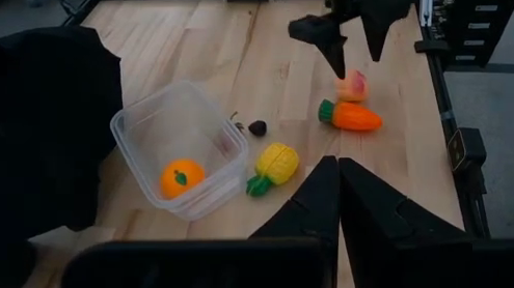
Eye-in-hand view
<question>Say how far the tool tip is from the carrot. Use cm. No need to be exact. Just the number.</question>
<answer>38</answer>
